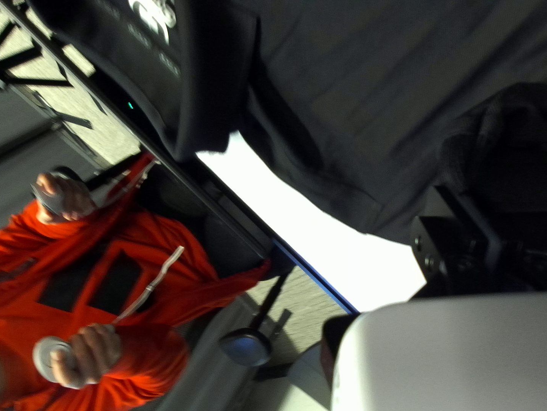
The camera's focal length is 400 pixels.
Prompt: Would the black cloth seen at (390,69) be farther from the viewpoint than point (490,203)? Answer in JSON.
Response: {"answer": true}

